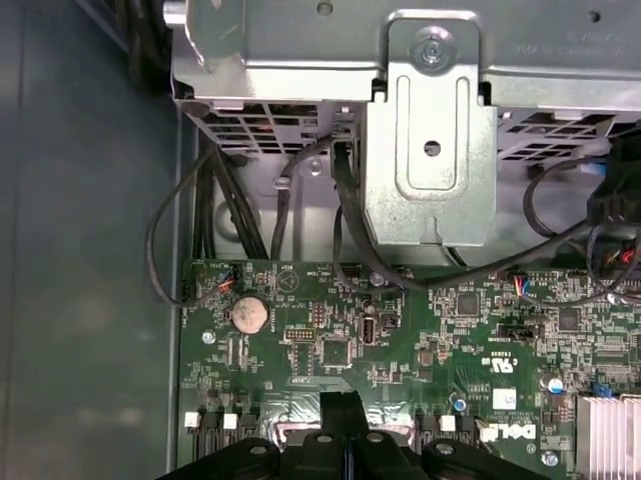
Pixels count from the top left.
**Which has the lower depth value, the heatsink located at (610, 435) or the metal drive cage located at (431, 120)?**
The metal drive cage is closer.

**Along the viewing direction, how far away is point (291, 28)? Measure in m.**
Somewhere near 0.146 m.

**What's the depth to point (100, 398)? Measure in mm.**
The camera is 151 mm from point (100, 398).

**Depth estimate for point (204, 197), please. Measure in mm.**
240 mm, roughly.

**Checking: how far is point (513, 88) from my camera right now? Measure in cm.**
Its depth is about 14.7 cm.

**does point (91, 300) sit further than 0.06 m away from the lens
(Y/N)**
Y

